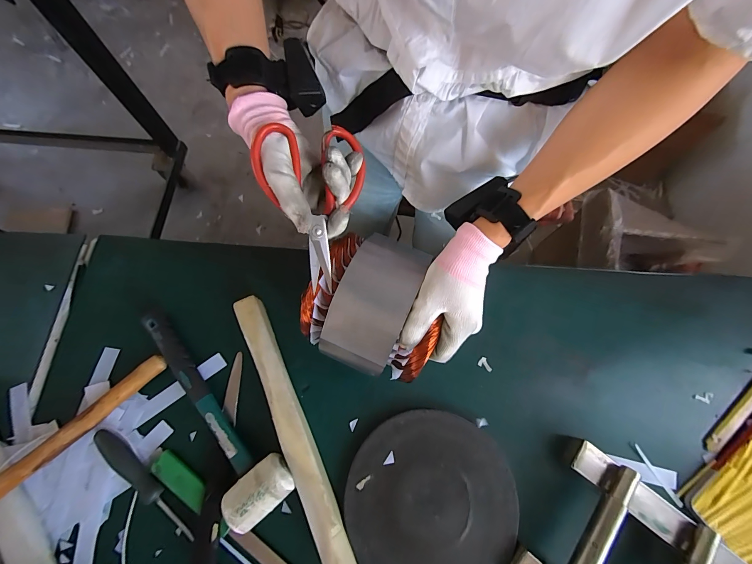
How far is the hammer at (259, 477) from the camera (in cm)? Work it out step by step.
Edge pixels: (155, 312), (246, 533)
Physical size across the line of sight ≈ 28.5 cm
Size in pixels = √((246 - 155)² + (533 - 312)²) = 239 px
Focal length ≈ 320 px
Depth = focal length × physical size / size in pixels = 320 × 28.5 / 239 = 38.2 cm
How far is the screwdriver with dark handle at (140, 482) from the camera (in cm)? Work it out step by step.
Edge pixels: (102, 428), (191, 541)
Physical size across the line of sight ≈ 16.3 cm
Size in pixels = √((191 - 102)² + (541 - 428)²) = 144 px
Depth = focal length × physical size / size in pixels = 320 × 16.3 / 144 = 36.2 cm
